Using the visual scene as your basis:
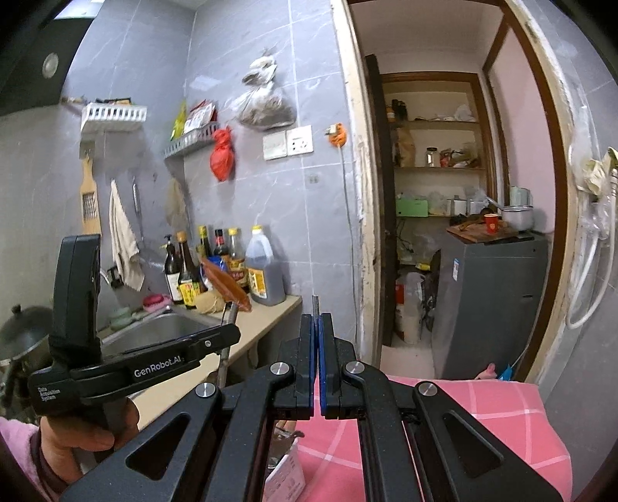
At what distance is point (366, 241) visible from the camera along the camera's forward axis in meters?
0.677

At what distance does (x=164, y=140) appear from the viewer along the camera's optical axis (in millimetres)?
772

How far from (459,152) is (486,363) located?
1531mm

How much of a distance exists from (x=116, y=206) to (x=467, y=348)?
1.606 metres

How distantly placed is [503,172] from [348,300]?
154.2 cm

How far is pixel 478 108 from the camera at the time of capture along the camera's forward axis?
1.191 metres

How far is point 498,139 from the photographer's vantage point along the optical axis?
1137 millimetres

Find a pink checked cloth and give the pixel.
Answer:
(501, 424)

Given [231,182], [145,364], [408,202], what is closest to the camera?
[145,364]

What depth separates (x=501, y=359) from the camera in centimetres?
86.3

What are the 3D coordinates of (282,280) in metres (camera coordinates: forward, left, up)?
(0.764, 0.089, -0.066)

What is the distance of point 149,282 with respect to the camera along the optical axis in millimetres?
775

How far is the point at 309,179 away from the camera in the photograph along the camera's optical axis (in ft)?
2.228

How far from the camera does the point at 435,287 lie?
149.0cm

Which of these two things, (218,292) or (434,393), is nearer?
(434,393)

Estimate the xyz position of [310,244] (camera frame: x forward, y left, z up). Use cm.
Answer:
(73.8, -0.1, 5.0)

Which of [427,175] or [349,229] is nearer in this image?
[349,229]

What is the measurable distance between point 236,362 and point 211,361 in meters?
0.406
